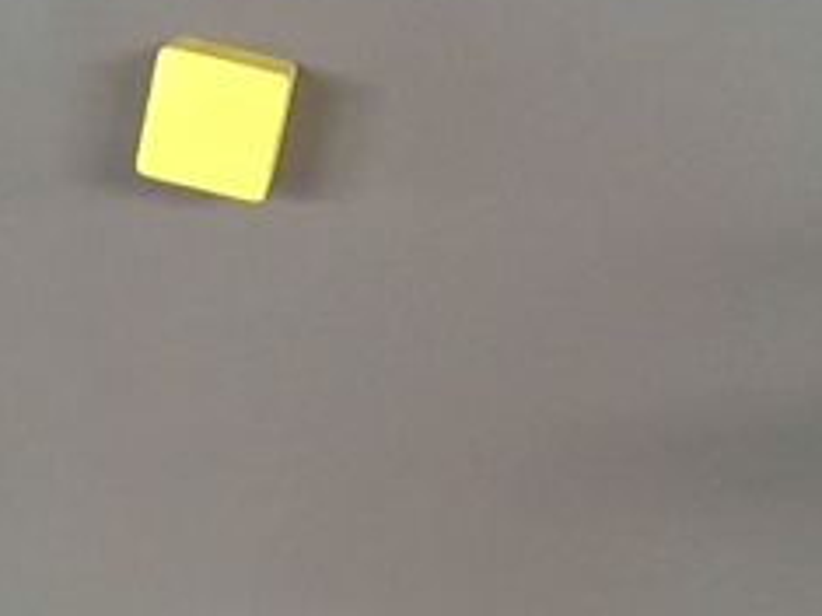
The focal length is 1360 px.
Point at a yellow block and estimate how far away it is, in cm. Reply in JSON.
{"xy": [215, 117], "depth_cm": 50.8}
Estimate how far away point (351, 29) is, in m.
0.543
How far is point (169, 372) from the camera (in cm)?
58.5
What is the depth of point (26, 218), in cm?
56.8
